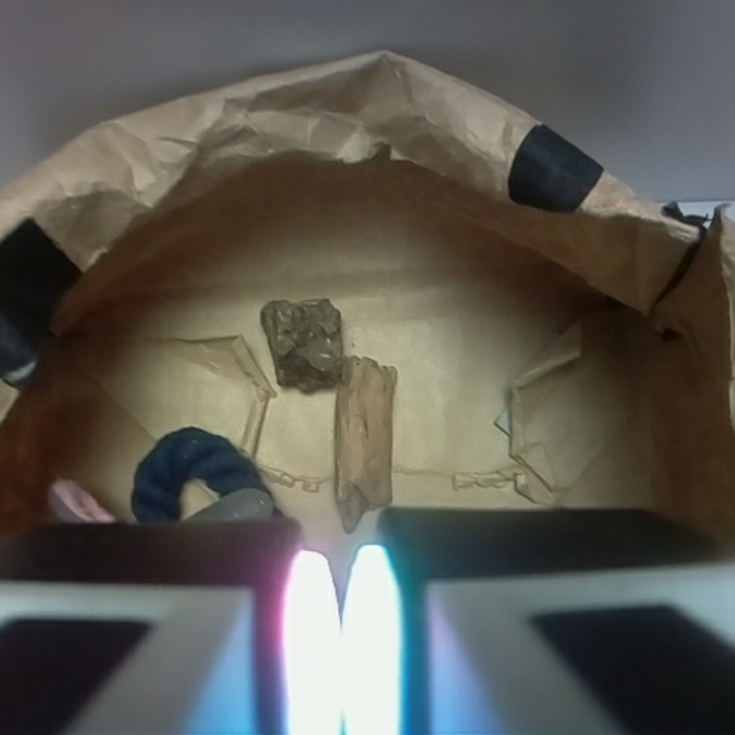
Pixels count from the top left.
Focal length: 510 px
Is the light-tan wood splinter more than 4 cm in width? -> nope
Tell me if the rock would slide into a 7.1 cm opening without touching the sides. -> yep
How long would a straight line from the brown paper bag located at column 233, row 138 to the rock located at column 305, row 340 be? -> about 9.3 cm
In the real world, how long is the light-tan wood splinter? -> about 6.4 cm
